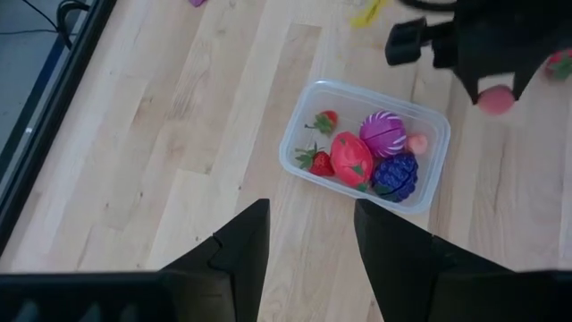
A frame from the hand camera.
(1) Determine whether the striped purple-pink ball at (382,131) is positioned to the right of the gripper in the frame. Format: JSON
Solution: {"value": true}
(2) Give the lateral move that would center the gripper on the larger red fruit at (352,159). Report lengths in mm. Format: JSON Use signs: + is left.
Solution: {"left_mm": -60}
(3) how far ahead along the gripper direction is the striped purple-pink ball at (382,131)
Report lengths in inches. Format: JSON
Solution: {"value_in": 8.8}
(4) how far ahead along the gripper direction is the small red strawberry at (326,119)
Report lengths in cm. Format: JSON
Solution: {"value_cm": 27.3}
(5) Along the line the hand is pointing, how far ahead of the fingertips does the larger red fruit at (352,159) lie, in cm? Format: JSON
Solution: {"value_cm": 20.5}
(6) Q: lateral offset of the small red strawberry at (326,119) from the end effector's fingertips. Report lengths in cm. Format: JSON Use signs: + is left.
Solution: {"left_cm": -3.8}
